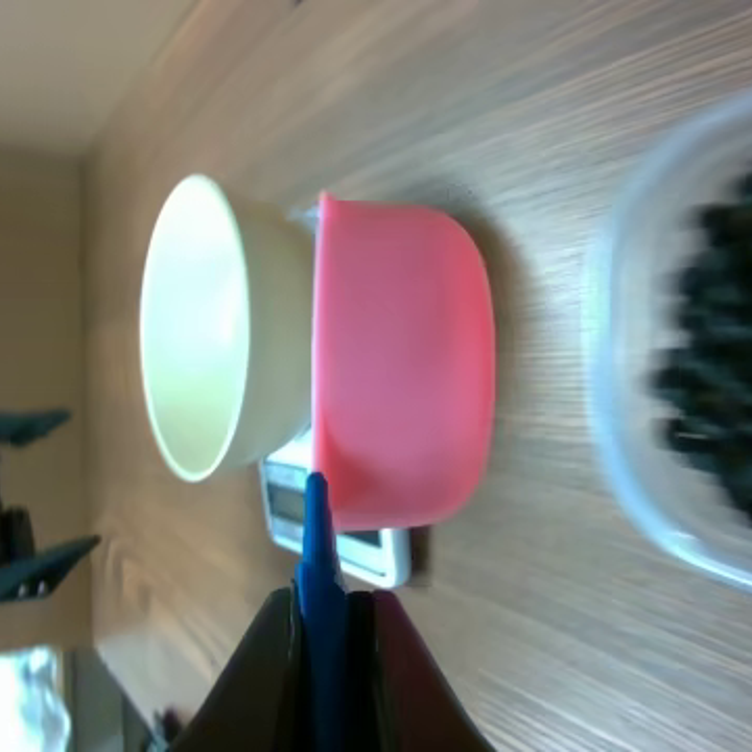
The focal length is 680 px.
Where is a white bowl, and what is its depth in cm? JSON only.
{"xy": [222, 341], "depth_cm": 46.2}
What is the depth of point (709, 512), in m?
0.17
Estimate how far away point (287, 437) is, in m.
0.37
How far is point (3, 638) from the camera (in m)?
1.05
